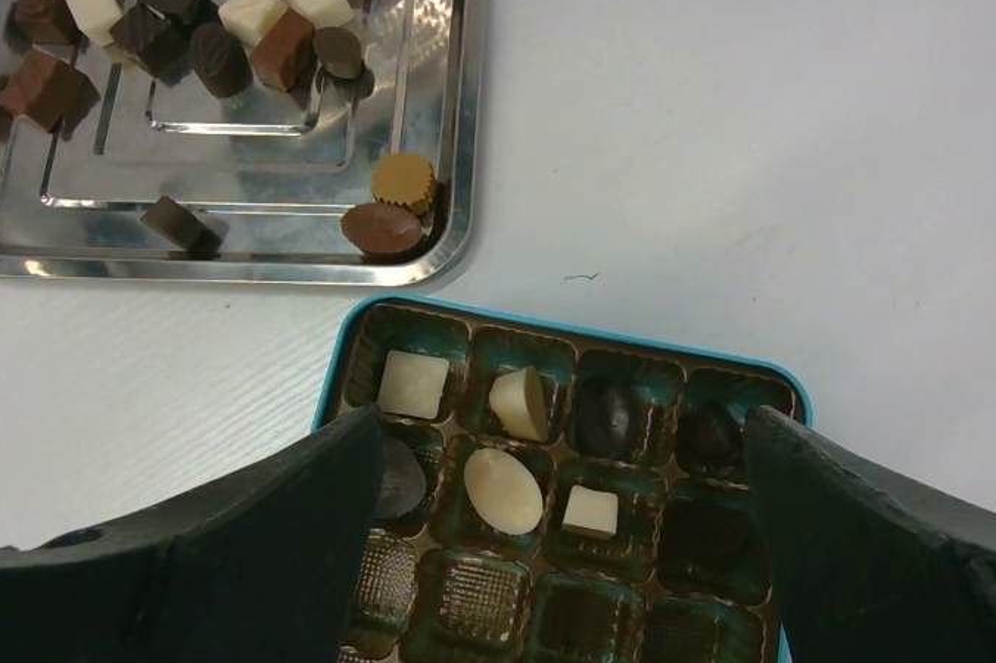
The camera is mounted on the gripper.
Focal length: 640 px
### To back away from the tray at (261, 156), should the gripper move toward the right or left side of the image?
Right.

### Reading the photo row by row from the bottom, which of the chocolate at (40, 93) or the round brown disc at (382, 227) would you reach first?
The round brown disc.

### If a waterline drawn on the image rose steadily from its bottom edge, which of the round brown disc at (382, 227) or the chocolate at (40, 93) would it reach last?
The chocolate.

### Coming at the round brown disc at (382, 227) from the side nearest the gripper: is that from the right or left in the image?
Right.

### Measuring sideways from the tray at (261, 156), which edge of the frame, right or left, could a ruler reach only in the longest distance?
Right.

### If image x increased to the left instead, would the x of the round brown disc at (382, 227) minus the x of the chocolate at (40, 93) be negative or positive?
Negative.

